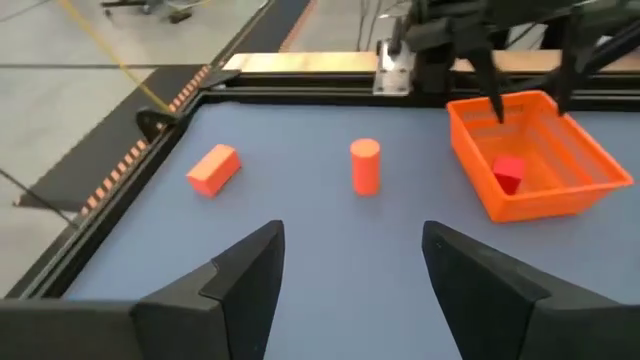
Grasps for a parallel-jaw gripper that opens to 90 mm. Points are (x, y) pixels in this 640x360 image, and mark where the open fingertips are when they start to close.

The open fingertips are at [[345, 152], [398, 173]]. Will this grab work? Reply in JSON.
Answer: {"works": true}

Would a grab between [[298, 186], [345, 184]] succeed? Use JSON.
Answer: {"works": false, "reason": "misses"}

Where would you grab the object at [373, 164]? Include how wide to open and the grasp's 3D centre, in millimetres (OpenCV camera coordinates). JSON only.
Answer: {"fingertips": [[342, 169], [388, 168]], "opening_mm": 50, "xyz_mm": [47, -16, 356]}

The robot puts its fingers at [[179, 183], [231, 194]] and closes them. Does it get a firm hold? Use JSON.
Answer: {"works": true}

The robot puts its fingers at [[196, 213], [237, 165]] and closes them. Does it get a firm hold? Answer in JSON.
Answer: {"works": false, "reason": "finger_hits_object"}

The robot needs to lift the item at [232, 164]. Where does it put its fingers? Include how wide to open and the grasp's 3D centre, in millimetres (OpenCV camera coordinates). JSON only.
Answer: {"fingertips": [[184, 191], [248, 159]], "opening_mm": 87, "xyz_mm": [-133, -10, 410]}

